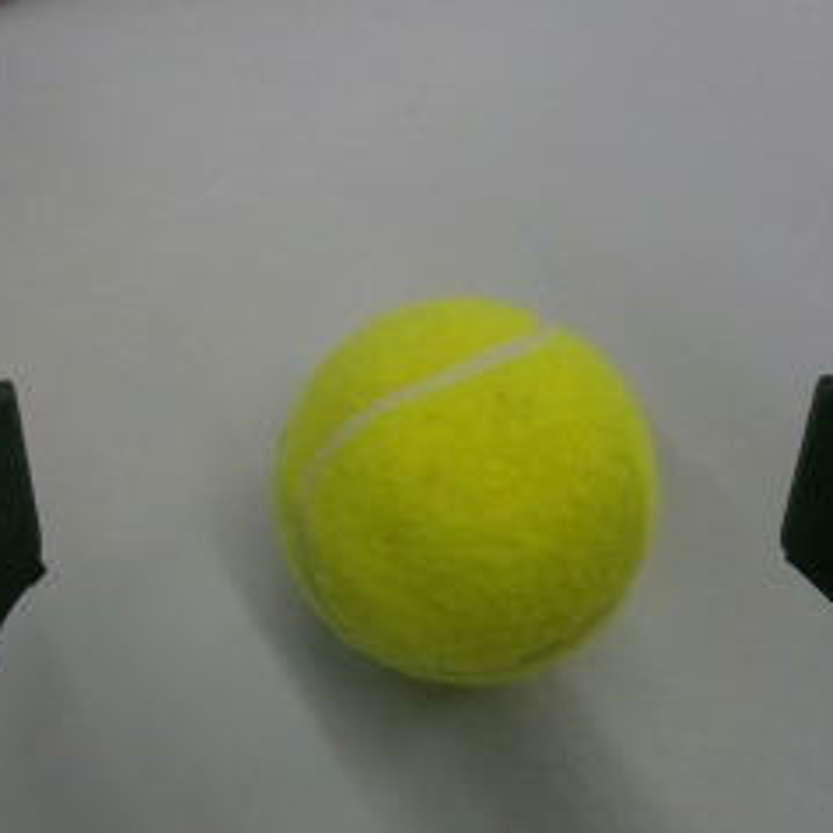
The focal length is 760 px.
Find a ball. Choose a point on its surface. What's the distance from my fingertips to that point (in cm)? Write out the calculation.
Where the fingertips would meet: at (415, 463), depth ~ 11.2 cm
Ball: at (467, 484), depth ~ 10.6 cm
Forward = object depth - fingertip depth = 10.6 - 11.2 = -0.6 cm
Right of the fingertips ~ 0.7 cm
Down from the fingertips ~ 0.3 cm
Total distance = sqrt(forward**2 + right**2 + down**2) = sqrt((-0.6)**2 + 0.7**2 + 0.3**2) = 1.0 cm
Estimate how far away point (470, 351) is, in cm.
11.4
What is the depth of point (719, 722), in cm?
14.7
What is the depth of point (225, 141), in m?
0.231
